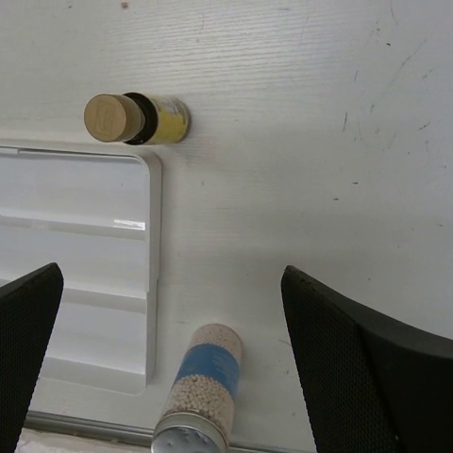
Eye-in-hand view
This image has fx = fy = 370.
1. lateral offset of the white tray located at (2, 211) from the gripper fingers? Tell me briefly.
20.5 cm left or so.
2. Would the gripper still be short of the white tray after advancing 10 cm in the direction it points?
Yes
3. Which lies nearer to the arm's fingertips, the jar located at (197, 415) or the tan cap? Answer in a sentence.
I'd say the tan cap.
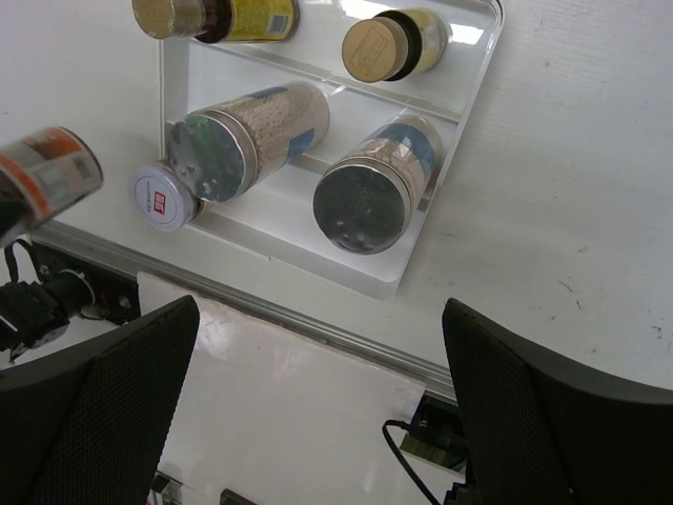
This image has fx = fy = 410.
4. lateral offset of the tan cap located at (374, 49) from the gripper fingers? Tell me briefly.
2.4 cm right or so.
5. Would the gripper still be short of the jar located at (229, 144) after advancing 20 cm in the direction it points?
No
